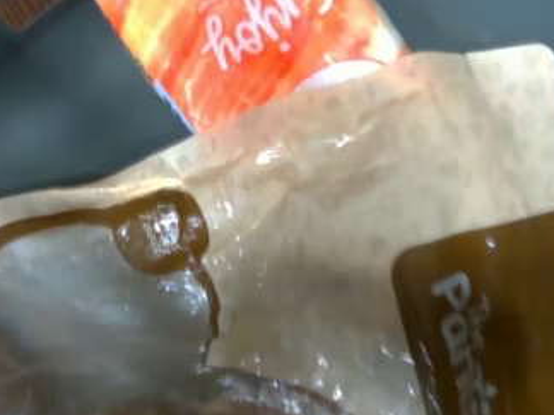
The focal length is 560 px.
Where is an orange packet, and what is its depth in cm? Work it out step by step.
Pixel: (240, 36)
Endpoints: (130, 50), (404, 50)
Span in pixels = 404 - 130 = 274 px
Physical span ≈ 6.4 cm
Depth = focal length · physical span / span in pixels = 560 · 6.4 / 274 = 13.1 cm
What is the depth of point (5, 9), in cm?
12.8
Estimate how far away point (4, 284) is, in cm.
13.0
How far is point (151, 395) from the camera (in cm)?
13.3
